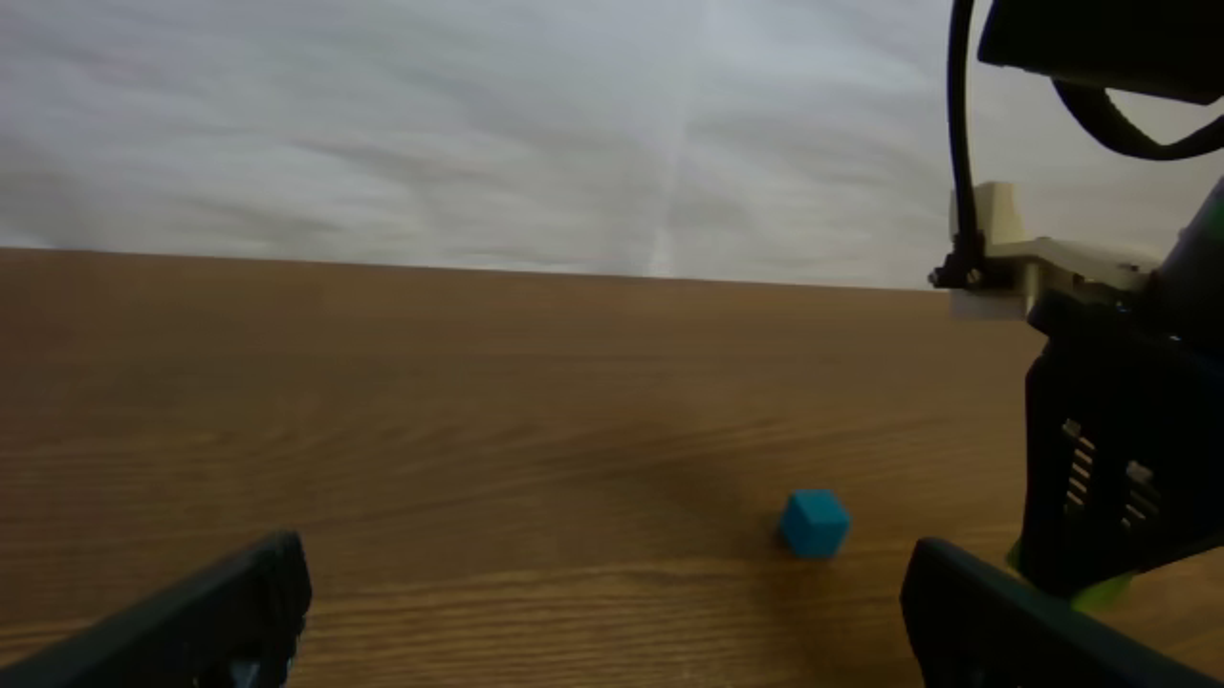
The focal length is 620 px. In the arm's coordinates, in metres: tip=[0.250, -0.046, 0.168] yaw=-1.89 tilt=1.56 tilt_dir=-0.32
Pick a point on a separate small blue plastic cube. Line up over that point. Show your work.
Separate small blue plastic cube: pixel (813, 516)
Where the gripper would land: below the image
Error right in the image: about 0.134 m
Error up in the image: about 0.202 m
Image right, in the arm's axes = (cos(yaw), sin(yaw)) = (cos(-1.89), sin(-1.89)) = (-0.314, -0.949)
Image up, in the arm's axes = (-sin(yaw), cos(yaw)) = (0.949, -0.314)
Move = error right * image right + error up * image up = 0.134 * (-0.314, -0.949) + 0.202 * (0.949, -0.314) = (0.150, -0.191) m
New position = tip + move = (0.250, -0.046) + (0.150, -0.191) = (0.400, -0.237) m
Length of the move = sqrt(0.150^2 + (-0.191)^2) = 0.243 m
Already lined up (within 0.02 m)? 0.243 >= 0.02, so no
